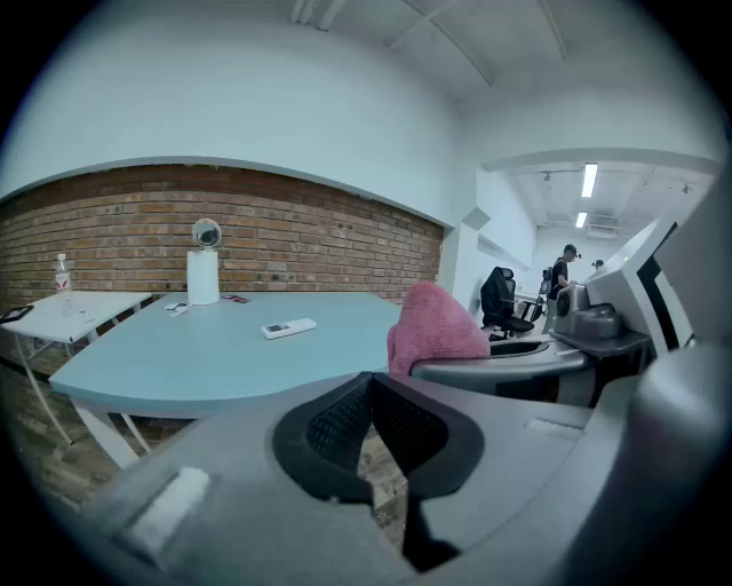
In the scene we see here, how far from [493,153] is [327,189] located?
173.8 cm

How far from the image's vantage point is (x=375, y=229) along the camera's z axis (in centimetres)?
121.7

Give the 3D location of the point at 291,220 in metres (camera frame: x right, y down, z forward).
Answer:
(-0.455, -0.379, 0.895)

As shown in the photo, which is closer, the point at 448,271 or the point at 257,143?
the point at 257,143

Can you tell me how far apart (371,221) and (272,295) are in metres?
0.807

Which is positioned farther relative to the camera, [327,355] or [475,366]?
[327,355]

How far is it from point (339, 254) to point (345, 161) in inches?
22.38

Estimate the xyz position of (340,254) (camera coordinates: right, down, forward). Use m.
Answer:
(-0.200, -0.210, 1.099)

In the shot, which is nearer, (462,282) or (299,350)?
(299,350)

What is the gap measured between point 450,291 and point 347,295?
1.077m

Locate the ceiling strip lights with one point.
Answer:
[588, 180]

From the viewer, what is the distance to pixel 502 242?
7.341 feet

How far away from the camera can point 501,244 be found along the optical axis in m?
2.214

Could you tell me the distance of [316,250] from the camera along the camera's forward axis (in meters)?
1.006

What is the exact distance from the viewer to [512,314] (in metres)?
2.071

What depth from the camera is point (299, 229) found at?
92.9cm

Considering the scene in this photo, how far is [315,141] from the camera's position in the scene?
29.78 inches

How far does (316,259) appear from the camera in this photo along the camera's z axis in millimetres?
1014
